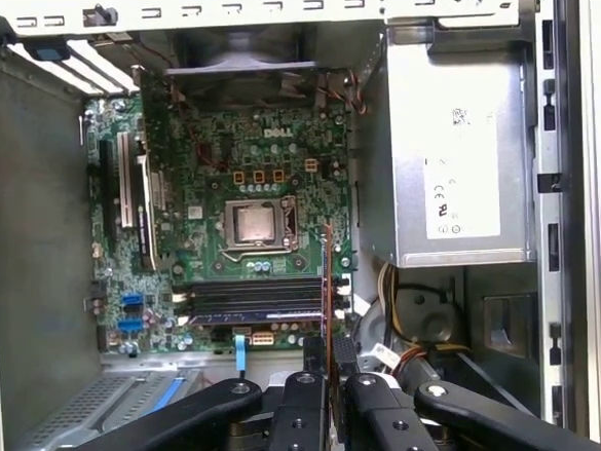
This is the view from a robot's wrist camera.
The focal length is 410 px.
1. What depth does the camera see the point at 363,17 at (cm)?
Approximately 21.9 centimetres
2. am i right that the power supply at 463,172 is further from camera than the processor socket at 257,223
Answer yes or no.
No
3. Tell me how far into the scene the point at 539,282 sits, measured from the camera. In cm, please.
Approximately 23.0 centimetres
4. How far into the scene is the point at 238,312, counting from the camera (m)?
Approximately 0.370 metres
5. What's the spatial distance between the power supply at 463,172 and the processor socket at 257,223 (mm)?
Approximately 196 millimetres
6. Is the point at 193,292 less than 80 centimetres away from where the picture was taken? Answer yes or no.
Yes
